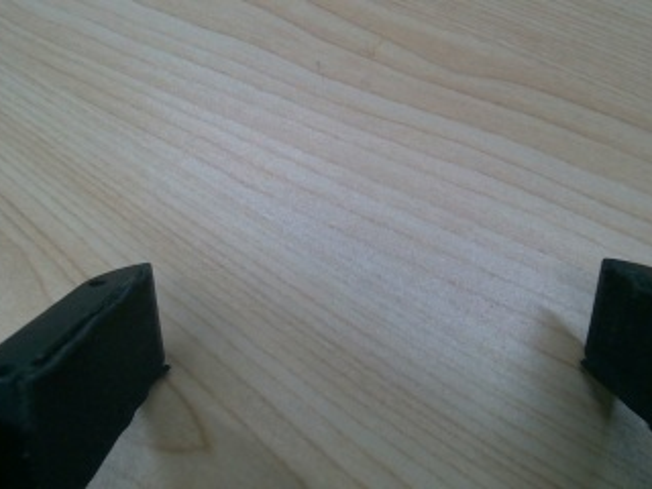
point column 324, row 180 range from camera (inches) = 4.6
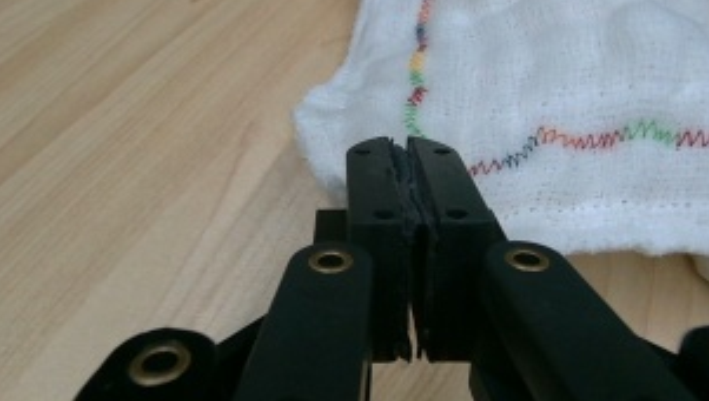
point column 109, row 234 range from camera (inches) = 6.2
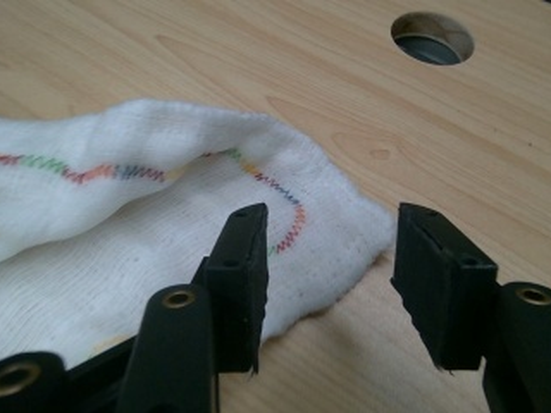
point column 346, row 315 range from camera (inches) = 5.3
